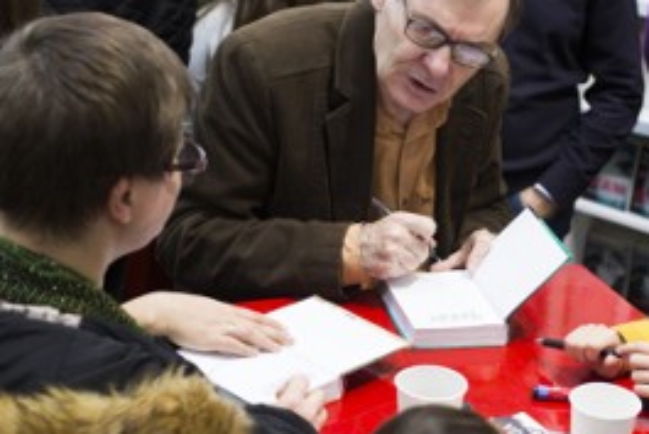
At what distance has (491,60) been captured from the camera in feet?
7.81

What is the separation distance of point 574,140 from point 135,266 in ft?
3.95

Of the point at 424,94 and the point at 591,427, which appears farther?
the point at 424,94

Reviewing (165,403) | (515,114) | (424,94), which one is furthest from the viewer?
(515,114)

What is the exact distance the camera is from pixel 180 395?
132 cm

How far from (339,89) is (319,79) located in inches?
1.7

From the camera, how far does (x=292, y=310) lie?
7.00 ft

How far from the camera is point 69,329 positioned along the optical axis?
1383 millimetres

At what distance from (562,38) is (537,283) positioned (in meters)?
1.28

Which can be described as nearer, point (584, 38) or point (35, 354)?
point (35, 354)

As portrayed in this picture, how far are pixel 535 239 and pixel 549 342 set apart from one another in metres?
0.20

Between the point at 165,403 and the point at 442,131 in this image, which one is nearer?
the point at 165,403

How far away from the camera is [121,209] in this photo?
57.4 inches

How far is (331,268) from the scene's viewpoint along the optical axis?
7.31 ft

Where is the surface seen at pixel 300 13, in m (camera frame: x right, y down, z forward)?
(-0.04, -0.38, 2.47)

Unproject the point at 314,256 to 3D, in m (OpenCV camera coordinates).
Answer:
(-0.02, 0.07, 2.23)

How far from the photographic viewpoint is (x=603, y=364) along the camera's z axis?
2.03 meters

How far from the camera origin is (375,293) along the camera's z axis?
2311 millimetres

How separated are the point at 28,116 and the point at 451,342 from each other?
36.8 inches

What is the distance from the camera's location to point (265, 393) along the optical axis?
1.84m

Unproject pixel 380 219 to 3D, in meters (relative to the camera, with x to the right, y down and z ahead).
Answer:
(0.10, 0.00, 2.39)

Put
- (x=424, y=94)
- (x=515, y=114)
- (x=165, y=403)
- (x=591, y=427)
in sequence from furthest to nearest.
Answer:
1. (x=515, y=114)
2. (x=424, y=94)
3. (x=591, y=427)
4. (x=165, y=403)

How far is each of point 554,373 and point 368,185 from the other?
580 mm
